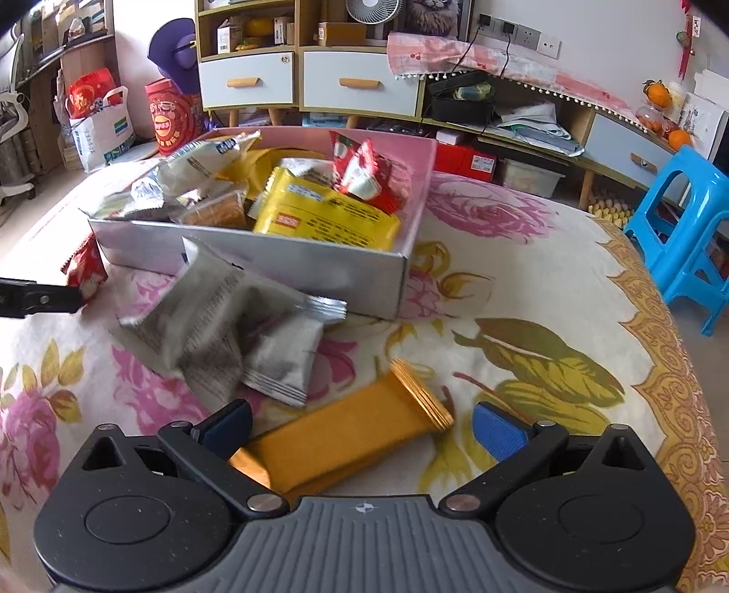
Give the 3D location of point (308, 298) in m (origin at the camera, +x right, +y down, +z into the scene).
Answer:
(-0.032, -0.013, 0.184)

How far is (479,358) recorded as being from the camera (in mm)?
185

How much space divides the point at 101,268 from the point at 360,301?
7.81 inches

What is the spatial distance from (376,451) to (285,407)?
0.051 m

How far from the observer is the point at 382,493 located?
131mm

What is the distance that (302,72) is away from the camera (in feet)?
2.757

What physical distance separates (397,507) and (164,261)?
22.4 cm

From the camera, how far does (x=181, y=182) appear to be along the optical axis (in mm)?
194

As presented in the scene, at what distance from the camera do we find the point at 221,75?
0.854 m

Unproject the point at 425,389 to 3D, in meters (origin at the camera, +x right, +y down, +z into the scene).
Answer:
(0.029, 0.033, 0.160)

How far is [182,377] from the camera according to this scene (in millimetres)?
144

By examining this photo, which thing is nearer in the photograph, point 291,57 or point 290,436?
point 290,436

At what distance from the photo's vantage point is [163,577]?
3.2 cm

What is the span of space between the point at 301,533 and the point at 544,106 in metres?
1.204

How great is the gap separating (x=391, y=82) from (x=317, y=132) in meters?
0.758

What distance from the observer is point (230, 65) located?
2.717ft

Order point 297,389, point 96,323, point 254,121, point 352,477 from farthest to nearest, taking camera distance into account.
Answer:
point 254,121
point 96,323
point 297,389
point 352,477

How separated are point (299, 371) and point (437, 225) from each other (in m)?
0.179

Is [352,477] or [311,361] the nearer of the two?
[352,477]

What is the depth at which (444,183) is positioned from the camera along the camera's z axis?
326 mm

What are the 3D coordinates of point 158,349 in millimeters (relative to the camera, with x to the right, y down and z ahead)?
(-103, 13, 146)

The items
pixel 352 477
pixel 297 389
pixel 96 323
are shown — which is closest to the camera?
pixel 352 477

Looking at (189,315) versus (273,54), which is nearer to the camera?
(189,315)
